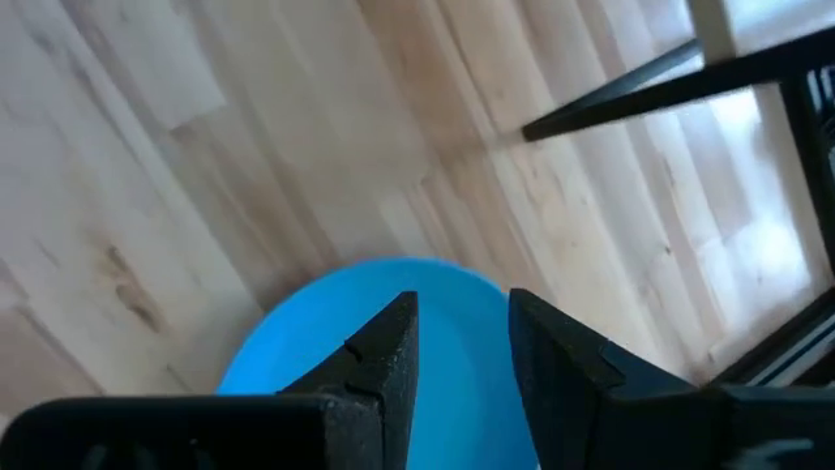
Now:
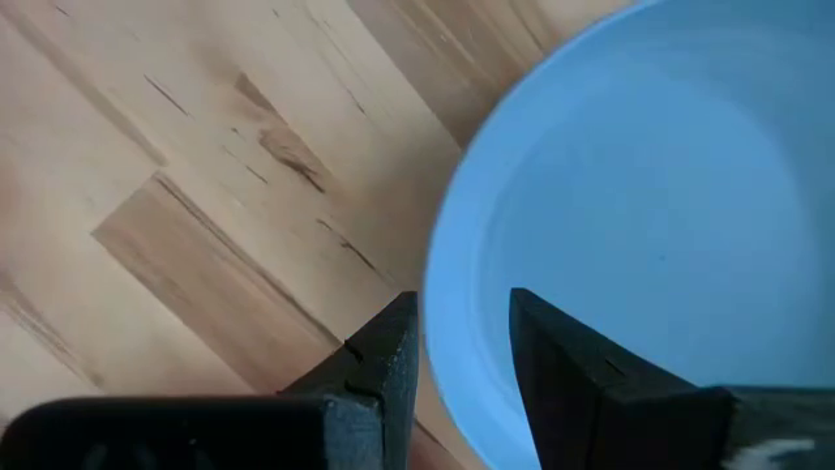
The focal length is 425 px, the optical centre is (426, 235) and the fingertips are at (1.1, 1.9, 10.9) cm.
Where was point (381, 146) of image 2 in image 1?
[209, 307]
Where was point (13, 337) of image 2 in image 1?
out of view
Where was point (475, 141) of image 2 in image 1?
[275, 310]
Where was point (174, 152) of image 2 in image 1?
[38, 289]
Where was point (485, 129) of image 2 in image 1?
[285, 303]
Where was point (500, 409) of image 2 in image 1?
out of view
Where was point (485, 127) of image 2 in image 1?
[285, 302]
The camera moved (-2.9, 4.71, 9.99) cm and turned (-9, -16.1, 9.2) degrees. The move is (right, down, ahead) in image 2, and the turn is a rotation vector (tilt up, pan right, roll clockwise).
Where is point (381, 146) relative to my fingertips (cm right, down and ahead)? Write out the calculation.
Same point in image 1: (209, 307)
Lens distortion: small
Without the rotation = (209, 307) rotated by (9, 16.1, -9.2) degrees = (353, 257)
Disparity in y = 257 - 146 = 111 px
Pixels from centre = 257 - 235 = 22 px
Depth = (focal length * move down - pixels from centre * move ahead) / disparity = (425 * 4.71 - 22 * 9.99) / 111 = (2001.75 - 219.78) / 111 = 1781.97 / 111 = 16.1 cm
Right of the camera = (x - centre x) * depth / focal length = (381 - 426) * 16.1 / 425 = -1.7 cm
Down from the camera = (y - centre y) * depth / focal length = (146 - 235) * 16.1 / 425 = -3.4 cm
From the fingertips = (right, down, depth) - fingertips = (-1.7, -3.4, 16.1) - (1.1, 1.9, 10.9) = (-2.8, -5.3, 5.2) cm
Would closing now pinch that exact spot? no
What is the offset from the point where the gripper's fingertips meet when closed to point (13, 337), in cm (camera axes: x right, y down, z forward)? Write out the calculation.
Same point in image 1: out of view, so can't triangulate
Estimated depth ≈ 17.3 cm
Right of the camera ≈ -17.0 cm
Down from the camera ≈ 4.2 cm
From the fingertips = (right, down, depth) - fingertips = (-17.0, 4.2, 17.3) - (1.1, 1.9, 10.9) = (-18.1, 2.3, 6.4) cm
Would closing now pinch that exact spot? no
